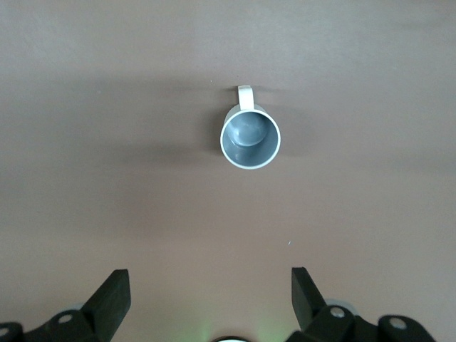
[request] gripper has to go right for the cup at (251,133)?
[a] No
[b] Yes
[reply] b
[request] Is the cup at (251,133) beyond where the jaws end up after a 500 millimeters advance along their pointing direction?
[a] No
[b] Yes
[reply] a
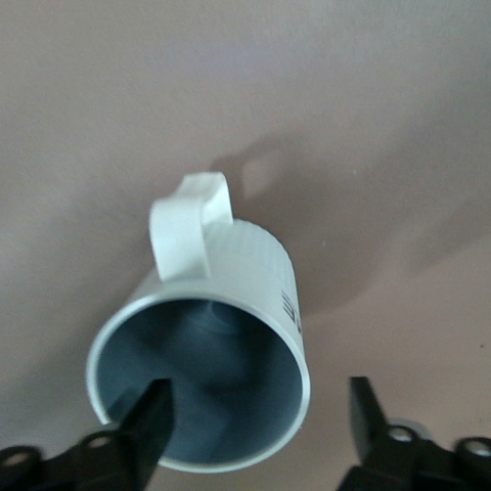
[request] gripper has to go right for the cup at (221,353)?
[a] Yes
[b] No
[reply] b
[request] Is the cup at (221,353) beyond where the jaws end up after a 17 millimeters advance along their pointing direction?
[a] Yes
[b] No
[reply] a
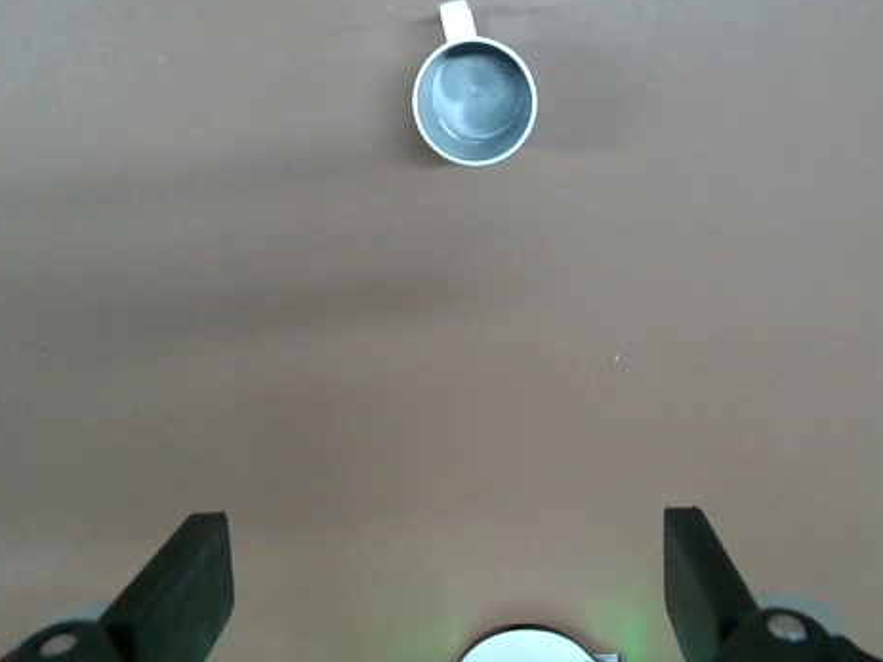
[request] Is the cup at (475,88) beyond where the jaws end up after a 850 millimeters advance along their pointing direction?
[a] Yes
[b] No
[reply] b
